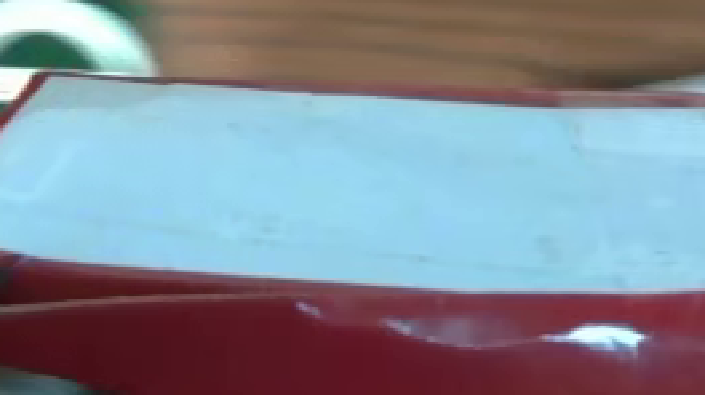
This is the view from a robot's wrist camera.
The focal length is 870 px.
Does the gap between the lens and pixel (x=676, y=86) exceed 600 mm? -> No
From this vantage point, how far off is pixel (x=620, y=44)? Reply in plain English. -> Maybe 396 mm.
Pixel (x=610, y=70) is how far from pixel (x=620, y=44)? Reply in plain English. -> roughly 14 mm
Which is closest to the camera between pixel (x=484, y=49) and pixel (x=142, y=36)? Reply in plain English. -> Pixel (x=142, y=36) is closer.
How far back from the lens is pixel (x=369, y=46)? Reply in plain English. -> 349 mm, roughly.
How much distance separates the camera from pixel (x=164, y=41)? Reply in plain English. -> Approximately 319 mm.
